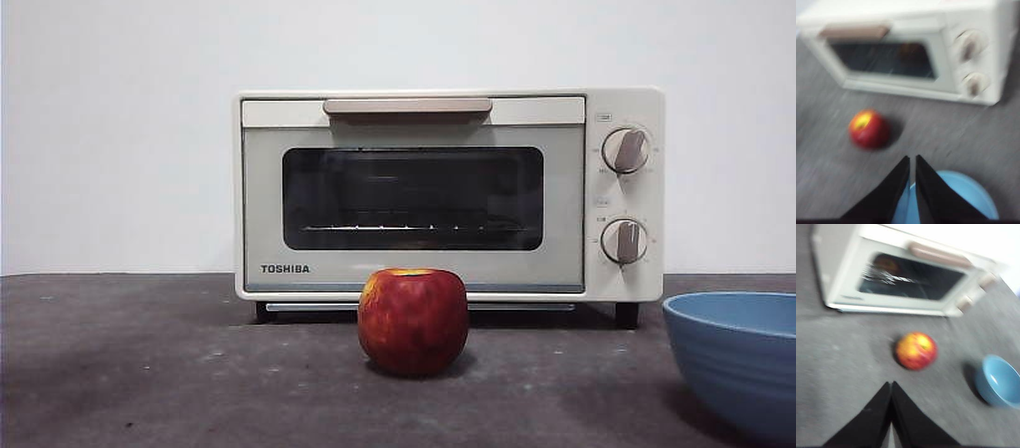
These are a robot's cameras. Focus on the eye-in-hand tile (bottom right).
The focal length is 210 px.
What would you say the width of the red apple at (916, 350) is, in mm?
79
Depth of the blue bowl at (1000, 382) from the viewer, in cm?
51.6
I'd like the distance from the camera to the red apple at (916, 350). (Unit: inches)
15.4
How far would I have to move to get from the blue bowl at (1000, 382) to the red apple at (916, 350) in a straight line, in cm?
26.6
